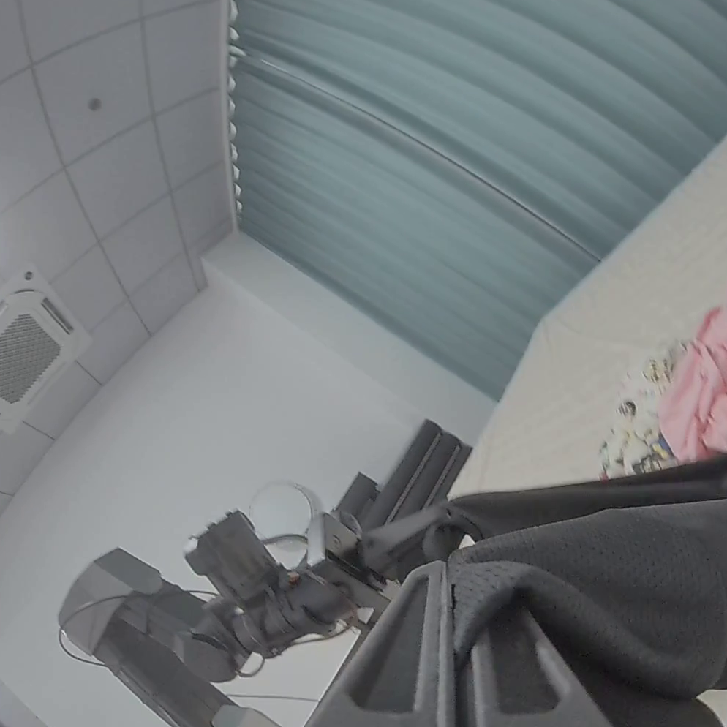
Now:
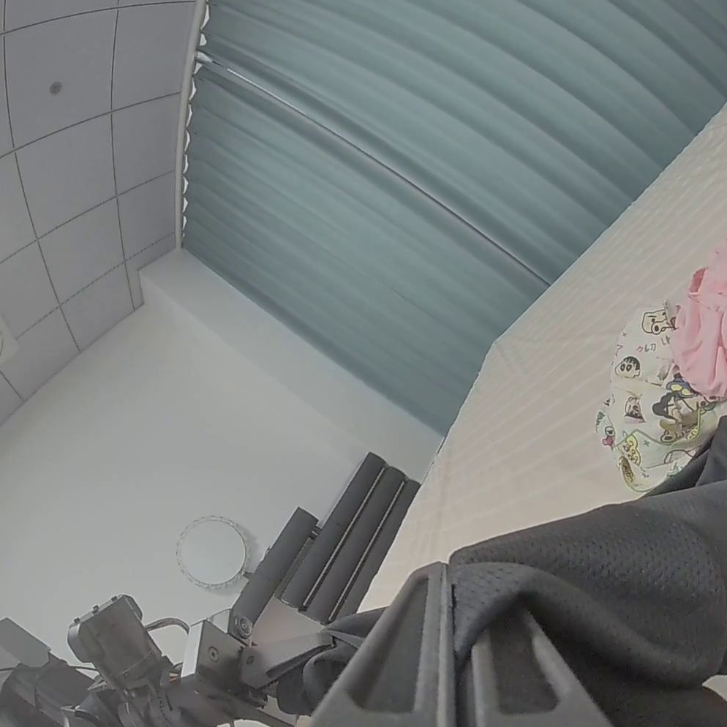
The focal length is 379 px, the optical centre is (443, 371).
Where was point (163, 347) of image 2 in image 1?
[229, 325]
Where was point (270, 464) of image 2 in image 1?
[333, 431]
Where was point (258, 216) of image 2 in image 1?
[308, 198]
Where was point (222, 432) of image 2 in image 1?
[288, 403]
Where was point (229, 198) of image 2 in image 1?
[279, 182]
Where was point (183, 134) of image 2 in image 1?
[227, 125]
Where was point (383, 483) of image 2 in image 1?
[439, 447]
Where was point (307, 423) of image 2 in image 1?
[367, 392]
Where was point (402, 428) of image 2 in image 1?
[458, 395]
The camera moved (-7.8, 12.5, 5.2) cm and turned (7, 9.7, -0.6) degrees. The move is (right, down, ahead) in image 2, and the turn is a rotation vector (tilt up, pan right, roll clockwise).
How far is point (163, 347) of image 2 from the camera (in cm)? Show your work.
Match in image 1: (229, 325)
Lens distortion: too large to triangulate
Depth by eye: about 268.3 cm
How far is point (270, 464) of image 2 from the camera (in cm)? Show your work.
Match in image 1: (333, 431)
Lens distortion: too large to triangulate
Depth by eye: about 266.5 cm
